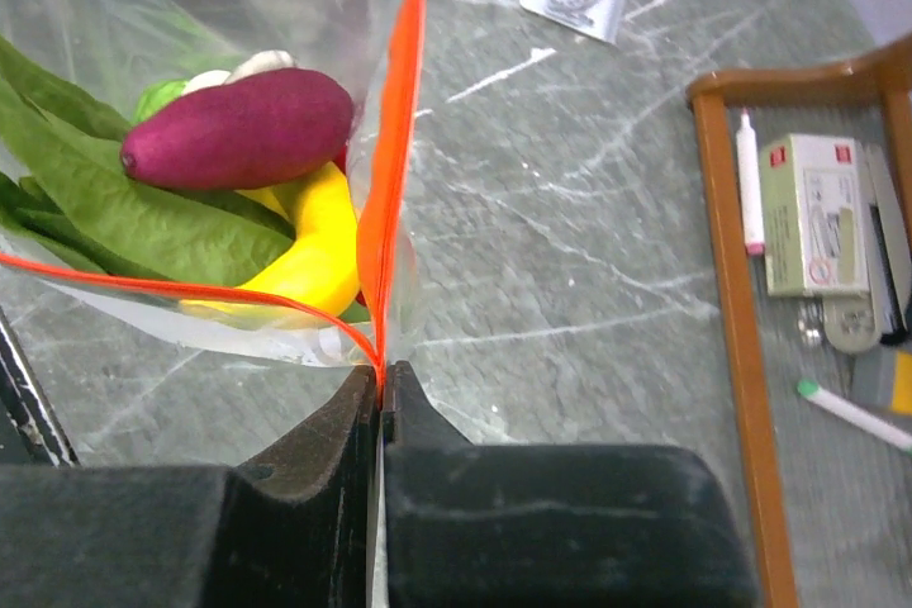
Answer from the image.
Q: Let's figure out how wide the food at (252, 132) is. Report lengths in cm.
A: Looks like 4.0 centimetres.
Q: how far away is the food at (252, 132) from the camera in this shot
Report lengths in cm.
A: The depth is 21.0 centimetres.
